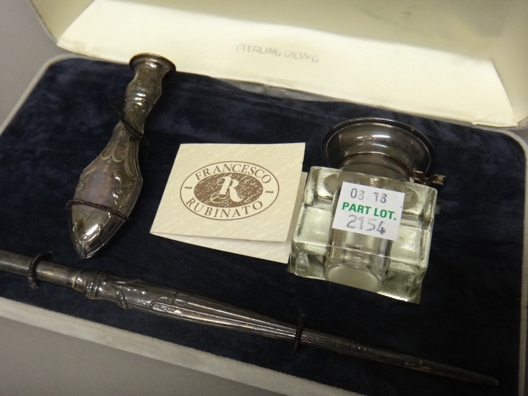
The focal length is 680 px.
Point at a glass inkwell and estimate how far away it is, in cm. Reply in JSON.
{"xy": [369, 209], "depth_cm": 20.9}
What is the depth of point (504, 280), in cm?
22.7
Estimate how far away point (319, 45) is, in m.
0.280
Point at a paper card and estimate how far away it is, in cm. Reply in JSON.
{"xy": [251, 246], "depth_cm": 23.4}
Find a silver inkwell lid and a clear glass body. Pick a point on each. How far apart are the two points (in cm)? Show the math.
Silver inkwell lid: at (382, 150), depth ≈ 21.6 cm
Clear glass body: at (360, 248), depth ≈ 20.9 cm
Difference across the image ≈ 3.2 cm
Depth difference = 21.6 - 20.9 = 0.7 cm
Total distance = √(difference across the image² + depth difference²) = √(3.2² + 0.7²) = 3.3 cm
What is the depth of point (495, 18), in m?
0.256
